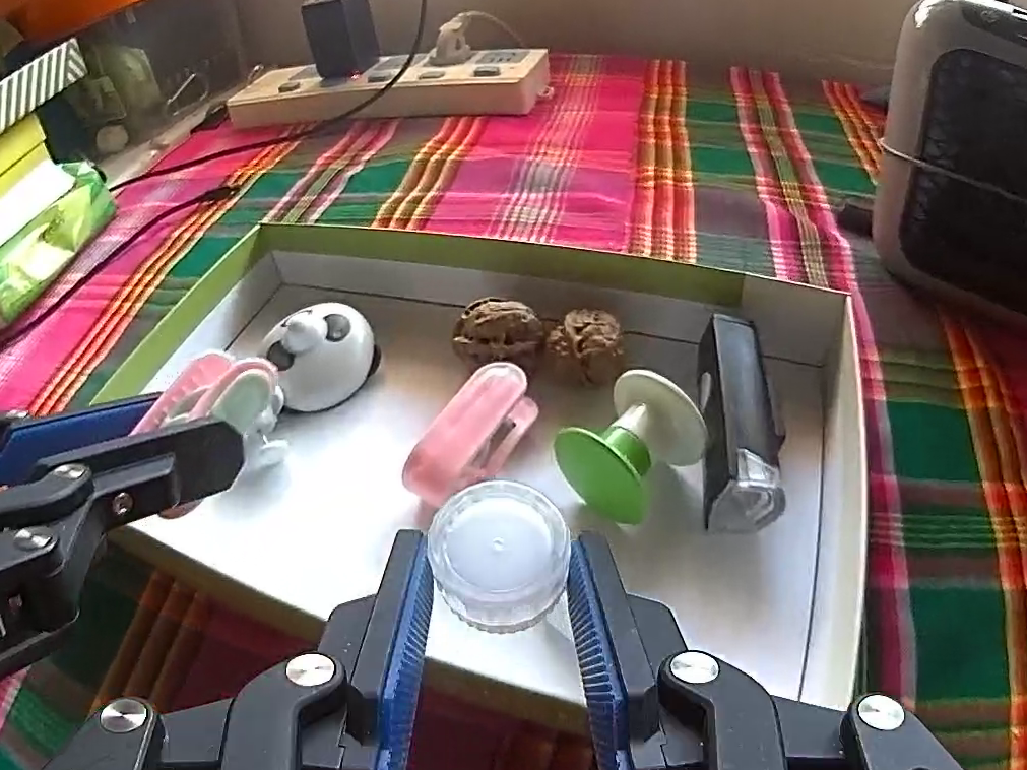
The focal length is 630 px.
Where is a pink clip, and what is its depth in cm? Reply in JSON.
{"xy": [472, 438], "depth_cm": 17.6}
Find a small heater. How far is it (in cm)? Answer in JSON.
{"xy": [1014, 213], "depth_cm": 17.1}
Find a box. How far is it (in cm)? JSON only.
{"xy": [297, 538], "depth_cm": 18.7}
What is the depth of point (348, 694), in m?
0.076
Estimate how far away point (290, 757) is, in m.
0.061
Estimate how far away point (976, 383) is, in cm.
19.1
